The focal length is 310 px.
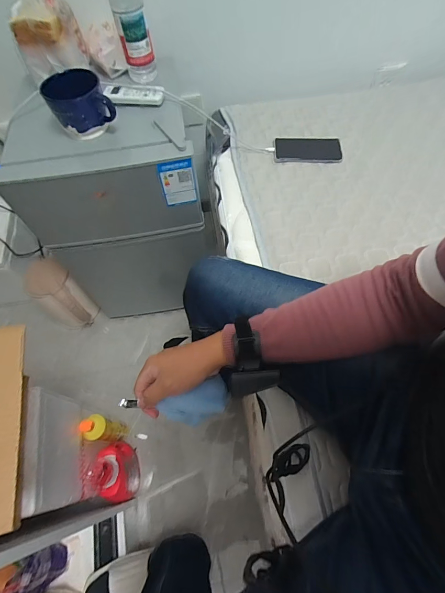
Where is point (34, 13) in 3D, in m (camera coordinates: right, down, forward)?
(-0.356, -0.536, 0.592)

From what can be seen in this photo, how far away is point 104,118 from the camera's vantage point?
0.590 meters

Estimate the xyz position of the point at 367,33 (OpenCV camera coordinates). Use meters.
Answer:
(0.387, -0.701, 0.828)

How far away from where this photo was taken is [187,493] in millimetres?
911

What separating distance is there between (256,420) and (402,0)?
104.7 cm

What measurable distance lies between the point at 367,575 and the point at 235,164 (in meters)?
0.758

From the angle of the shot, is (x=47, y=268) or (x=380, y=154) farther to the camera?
(x=47, y=268)

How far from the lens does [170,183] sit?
624 millimetres

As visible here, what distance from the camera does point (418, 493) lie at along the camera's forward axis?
1.086ft

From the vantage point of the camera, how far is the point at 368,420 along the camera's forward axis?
1.411 feet

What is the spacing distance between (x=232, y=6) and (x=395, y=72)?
59.3cm

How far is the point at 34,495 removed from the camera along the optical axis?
52.5 cm

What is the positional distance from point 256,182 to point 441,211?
0.418 m

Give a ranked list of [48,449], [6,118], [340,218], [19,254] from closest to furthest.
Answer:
[48,449], [340,218], [6,118], [19,254]

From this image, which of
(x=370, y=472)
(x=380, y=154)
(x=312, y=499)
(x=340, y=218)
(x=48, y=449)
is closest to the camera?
(x=370, y=472)

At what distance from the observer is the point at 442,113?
0.826 meters

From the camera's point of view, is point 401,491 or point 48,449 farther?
point 48,449

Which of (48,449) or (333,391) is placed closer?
(333,391)

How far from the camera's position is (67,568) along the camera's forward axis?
2.306ft

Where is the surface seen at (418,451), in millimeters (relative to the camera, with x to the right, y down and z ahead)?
(224, 178, 353)

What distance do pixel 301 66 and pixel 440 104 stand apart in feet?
1.301

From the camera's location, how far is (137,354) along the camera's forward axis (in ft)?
3.469

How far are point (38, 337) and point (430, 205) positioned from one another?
1206 mm
